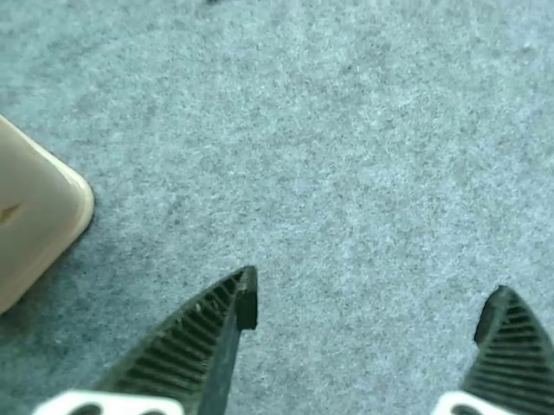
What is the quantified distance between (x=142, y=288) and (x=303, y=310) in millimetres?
71

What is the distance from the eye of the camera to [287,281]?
17.9 cm

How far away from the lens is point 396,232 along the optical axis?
0.631ft

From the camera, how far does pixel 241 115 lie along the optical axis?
19.8 centimetres

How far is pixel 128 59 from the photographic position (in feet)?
0.65

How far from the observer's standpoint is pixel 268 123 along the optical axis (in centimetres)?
19.9

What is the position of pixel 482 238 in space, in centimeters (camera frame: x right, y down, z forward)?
(9.7, 1.5, 19.8)

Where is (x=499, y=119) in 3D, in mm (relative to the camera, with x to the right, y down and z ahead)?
(116, -49, 218)

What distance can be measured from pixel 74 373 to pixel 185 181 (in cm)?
9.2

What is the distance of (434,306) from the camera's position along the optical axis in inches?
7.26

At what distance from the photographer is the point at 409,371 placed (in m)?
0.17

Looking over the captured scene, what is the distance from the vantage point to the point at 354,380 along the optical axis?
0.17 metres

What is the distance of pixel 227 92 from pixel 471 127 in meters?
0.13

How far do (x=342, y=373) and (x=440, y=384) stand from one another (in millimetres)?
45

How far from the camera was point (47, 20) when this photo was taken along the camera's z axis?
200mm

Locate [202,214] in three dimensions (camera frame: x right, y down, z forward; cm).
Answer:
(-4.1, 0.3, 18.2)

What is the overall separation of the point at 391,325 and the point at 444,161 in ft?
0.30

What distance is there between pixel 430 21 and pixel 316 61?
76 millimetres
